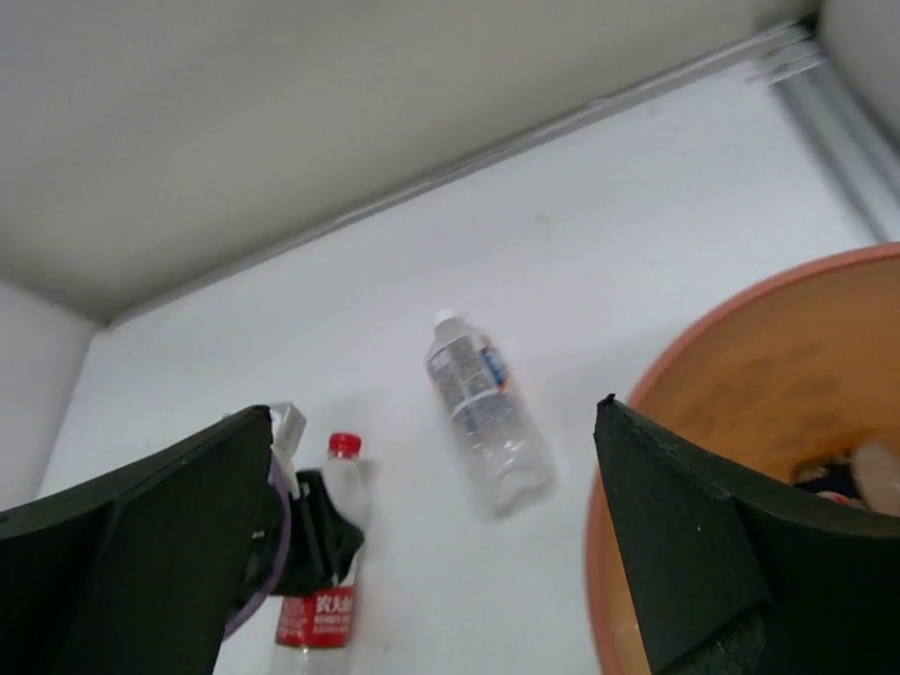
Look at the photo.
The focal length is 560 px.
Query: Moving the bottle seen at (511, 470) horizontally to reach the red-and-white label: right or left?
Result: left
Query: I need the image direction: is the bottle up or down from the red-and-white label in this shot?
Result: up
